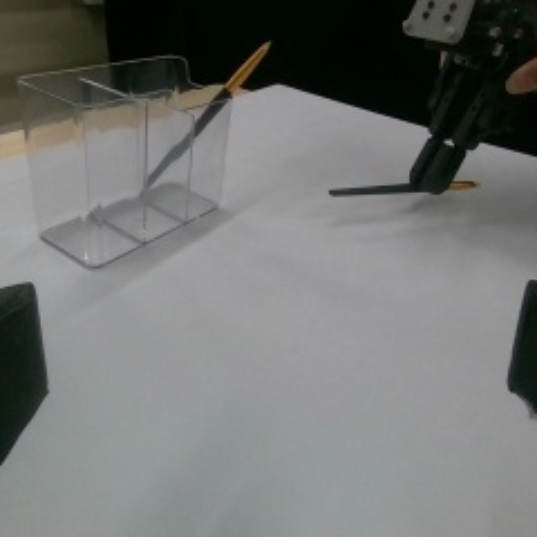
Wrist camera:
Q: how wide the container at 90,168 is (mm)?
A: About 131 mm.
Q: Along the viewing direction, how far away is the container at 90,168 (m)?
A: Around 0.261 m.
